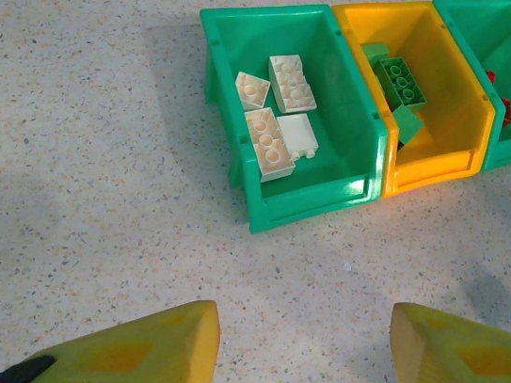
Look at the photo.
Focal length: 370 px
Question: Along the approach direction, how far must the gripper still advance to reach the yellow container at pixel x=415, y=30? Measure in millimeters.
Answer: 363 mm

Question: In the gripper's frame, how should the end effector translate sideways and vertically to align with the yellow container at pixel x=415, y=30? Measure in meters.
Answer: right: 0.118 m / up: 0.045 m

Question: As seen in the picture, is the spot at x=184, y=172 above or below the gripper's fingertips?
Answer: above

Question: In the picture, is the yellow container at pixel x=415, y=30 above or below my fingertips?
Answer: above

